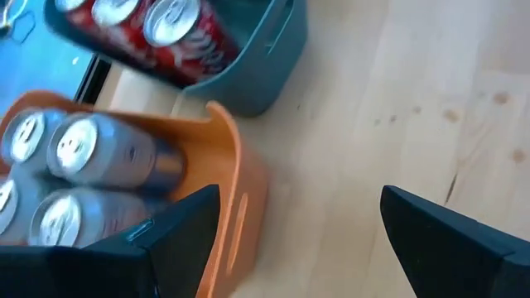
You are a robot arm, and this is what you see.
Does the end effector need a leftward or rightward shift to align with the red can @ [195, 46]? left
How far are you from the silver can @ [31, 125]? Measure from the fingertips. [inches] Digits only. 10.9
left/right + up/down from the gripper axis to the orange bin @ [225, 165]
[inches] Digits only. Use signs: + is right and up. (-2.4, -2.7)
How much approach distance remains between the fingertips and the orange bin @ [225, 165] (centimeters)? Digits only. 19.4
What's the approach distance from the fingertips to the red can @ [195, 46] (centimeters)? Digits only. 16.0
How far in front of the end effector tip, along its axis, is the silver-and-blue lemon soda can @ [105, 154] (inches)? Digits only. 4.5
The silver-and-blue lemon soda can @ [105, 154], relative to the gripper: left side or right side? left
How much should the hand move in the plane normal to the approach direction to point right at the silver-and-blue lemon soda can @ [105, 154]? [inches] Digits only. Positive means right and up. (-5.8, -1.0)
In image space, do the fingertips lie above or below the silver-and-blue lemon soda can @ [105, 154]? below
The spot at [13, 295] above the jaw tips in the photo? no
